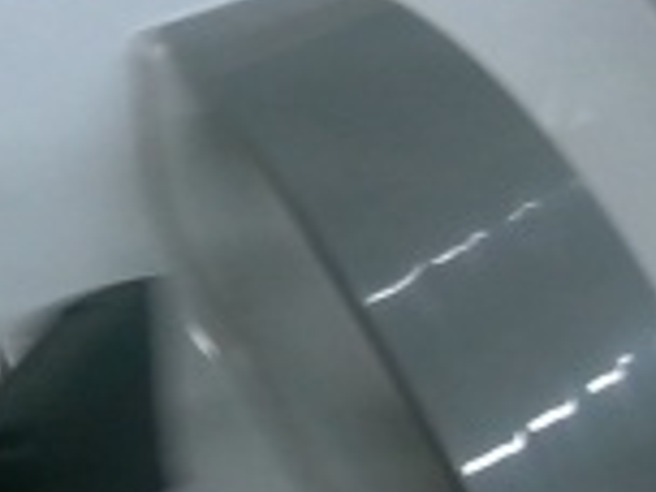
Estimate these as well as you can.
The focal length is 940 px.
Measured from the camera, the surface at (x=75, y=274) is 0.133m away.
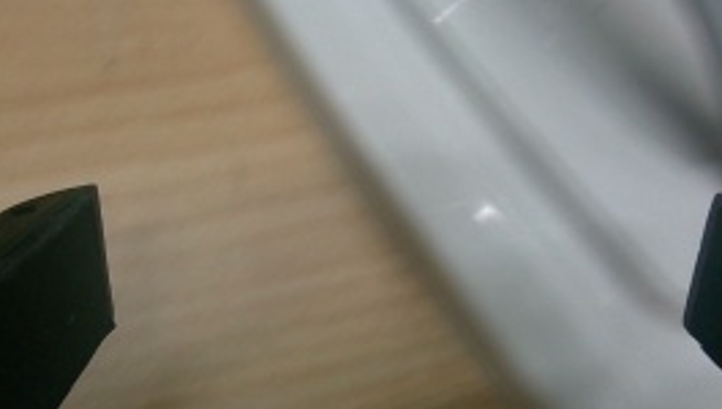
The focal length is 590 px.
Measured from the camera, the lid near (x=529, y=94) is 0.161m away.
